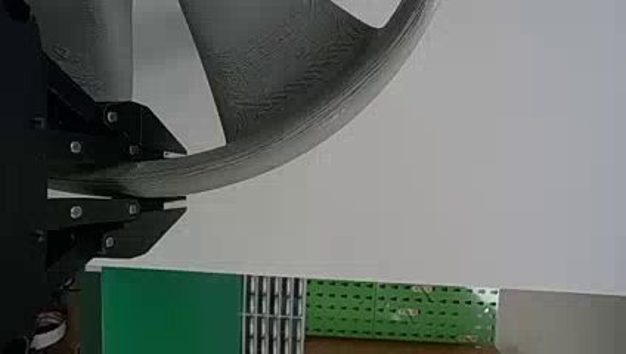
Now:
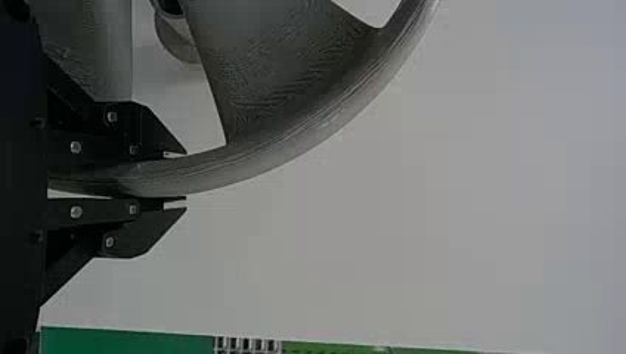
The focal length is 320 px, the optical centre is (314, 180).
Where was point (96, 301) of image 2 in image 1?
hidden
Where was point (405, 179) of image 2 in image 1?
[425, 126]
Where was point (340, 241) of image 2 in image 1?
[364, 186]
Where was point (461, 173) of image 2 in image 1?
[479, 119]
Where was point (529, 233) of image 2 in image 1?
[546, 176]
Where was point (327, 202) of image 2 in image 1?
[351, 150]
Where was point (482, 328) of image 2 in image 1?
[499, 265]
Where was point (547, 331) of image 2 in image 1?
[562, 268]
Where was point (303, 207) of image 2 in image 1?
[329, 155]
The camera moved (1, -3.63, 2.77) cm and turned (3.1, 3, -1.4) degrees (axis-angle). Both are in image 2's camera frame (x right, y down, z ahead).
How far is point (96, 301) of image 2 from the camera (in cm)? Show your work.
In image 1: hidden, so can't triangulate
Depth ≈ 32.7 cm
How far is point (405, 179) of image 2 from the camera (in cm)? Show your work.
In image 1: (425, 126)
Lens distortion: small
Corrected for the turn = (425, 126) rotated by (-3.1, -3, 1.4) degrees = (407, 147)
Parallax in y = 147 - 179 = -32 px
Pixels from centre = 147 - 180 = -33 px
Depth = (focal length × move down - pixels from centre × move ahead) / parallax = (320 × (-3.63) - (-33) × 2.77) / (-32) = (-1161.6 - (-91.41)) / (-32) = -1070.19 / (-32) = 33.4 cm
